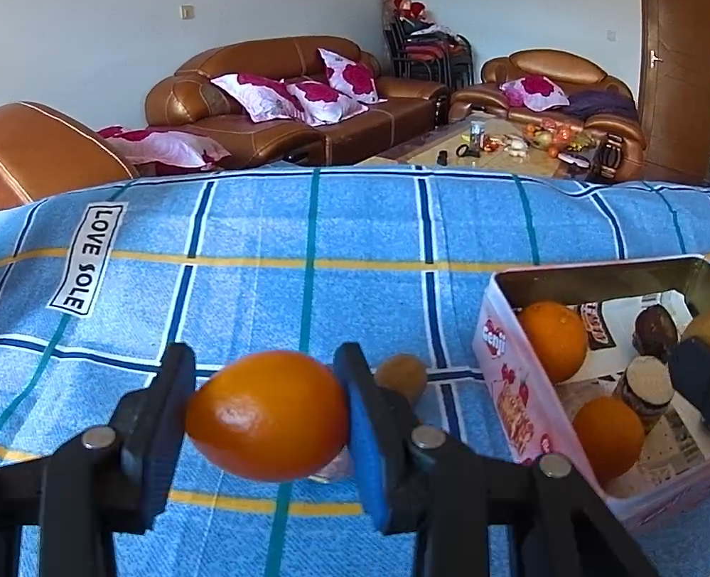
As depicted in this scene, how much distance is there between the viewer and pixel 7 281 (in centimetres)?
24.8

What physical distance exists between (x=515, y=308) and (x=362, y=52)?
3.51 meters

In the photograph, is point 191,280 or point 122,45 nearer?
point 191,280

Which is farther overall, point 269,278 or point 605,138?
point 605,138

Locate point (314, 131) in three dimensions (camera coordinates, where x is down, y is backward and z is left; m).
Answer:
(-0.752, -1.989, 0.179)

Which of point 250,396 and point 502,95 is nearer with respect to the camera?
point 250,396

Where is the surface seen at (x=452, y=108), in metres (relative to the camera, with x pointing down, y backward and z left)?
(-1.336, -3.076, -0.793)

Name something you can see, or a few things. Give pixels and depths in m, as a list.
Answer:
- blue checked tablecloth (248, 227): 0.284 m

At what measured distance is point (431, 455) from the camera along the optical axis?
0.08 metres

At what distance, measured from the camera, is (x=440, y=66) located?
3.36 metres

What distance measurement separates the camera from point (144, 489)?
0.216 ft

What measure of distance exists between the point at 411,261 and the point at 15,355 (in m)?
0.26

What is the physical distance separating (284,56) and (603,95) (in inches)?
95.27

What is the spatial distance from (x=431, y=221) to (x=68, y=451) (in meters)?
0.26

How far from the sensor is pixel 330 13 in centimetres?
311.0

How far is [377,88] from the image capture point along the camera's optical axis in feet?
10.07

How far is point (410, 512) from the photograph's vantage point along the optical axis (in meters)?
0.07

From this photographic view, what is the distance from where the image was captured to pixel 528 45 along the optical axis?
336.3cm
